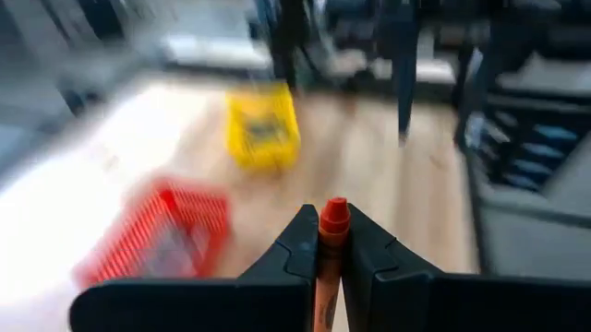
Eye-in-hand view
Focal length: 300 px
Along the viewing axis, pixel 259,201 lies beyond pixel 186,266 by 82 mm.
Relative to pixel 165,292, the orange crayon at 328,278 is further back by 53 mm.
How much farther pixel 18,33 is than pixel 413,41 from the camera: 2970 mm.
As far as I can tell, pixel 357,16 is 216 mm from the camera.
In camera coordinates, pixel 127,37 has a depth of 3306 mm.
The distance of pixel 165,292 from the orange crayon at 328,278 is about 61 mm.
